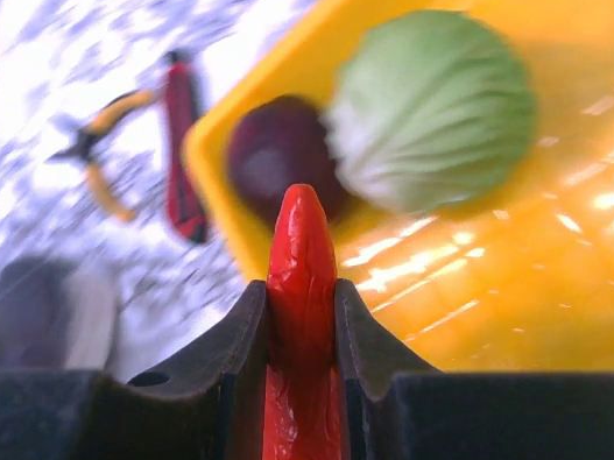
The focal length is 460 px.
the red chili at (301, 287) distance from viewpoint: 13cm
measured depth of the green cabbage at (432, 105): 19cm
pixel (429, 250) camera depth: 27cm
nearer the camera, pixel (44, 318) or pixel (500, 344): pixel (500, 344)
closer one (pixel (43, 11), pixel (338, 304)): pixel (338, 304)
